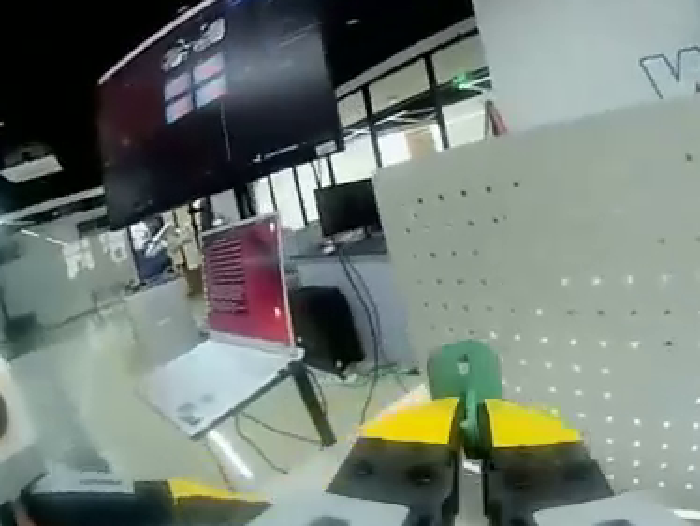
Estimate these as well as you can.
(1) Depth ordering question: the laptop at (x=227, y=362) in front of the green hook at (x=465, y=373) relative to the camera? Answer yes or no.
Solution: no
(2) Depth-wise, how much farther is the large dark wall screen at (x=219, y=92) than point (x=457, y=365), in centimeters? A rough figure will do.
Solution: 48 centimeters
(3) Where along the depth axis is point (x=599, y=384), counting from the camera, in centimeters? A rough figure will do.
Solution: 26 centimeters
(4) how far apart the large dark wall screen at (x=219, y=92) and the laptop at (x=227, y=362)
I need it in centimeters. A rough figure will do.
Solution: 49 centimeters
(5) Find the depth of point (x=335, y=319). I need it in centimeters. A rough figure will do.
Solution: 266 centimeters
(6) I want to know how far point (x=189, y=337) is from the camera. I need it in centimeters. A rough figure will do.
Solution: 410 centimeters
